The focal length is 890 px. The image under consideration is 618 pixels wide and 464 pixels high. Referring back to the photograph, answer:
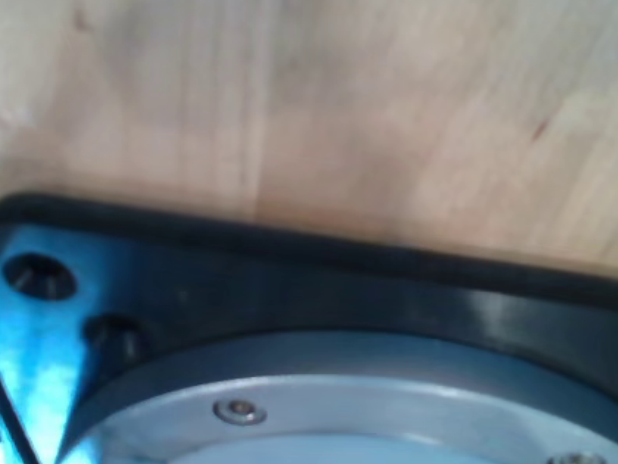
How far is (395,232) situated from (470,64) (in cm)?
3.1

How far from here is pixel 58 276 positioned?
0.465 feet

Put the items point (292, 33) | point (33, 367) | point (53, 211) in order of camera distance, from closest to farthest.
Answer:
point (292, 33) < point (53, 211) < point (33, 367)

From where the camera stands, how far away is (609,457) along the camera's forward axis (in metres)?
0.147

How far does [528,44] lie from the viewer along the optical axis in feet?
0.358

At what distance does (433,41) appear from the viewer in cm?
10.9

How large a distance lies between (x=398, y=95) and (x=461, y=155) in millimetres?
13

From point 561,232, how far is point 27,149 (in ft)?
0.254

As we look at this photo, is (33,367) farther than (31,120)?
Yes

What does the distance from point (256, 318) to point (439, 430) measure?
3.3cm

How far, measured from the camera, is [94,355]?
15.6 cm

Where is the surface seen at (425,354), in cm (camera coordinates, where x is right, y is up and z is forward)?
(1.8, -1.9, 14.1)

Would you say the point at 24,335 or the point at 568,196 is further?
the point at 24,335

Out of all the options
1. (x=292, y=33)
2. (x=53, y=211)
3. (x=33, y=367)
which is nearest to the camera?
(x=292, y=33)

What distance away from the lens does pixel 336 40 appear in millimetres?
110

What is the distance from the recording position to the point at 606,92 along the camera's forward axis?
4.46 inches

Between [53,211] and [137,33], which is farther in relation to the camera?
[53,211]

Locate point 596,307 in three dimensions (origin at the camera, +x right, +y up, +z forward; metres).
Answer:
(0.042, -0.011, 0.136)

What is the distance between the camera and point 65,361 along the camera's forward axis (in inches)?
6.24

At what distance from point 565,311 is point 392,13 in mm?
55

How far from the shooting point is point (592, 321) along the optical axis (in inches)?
5.42

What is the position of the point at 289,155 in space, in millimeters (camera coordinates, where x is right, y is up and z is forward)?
(-3, 11, 124)

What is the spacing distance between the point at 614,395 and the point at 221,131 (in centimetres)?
7.7
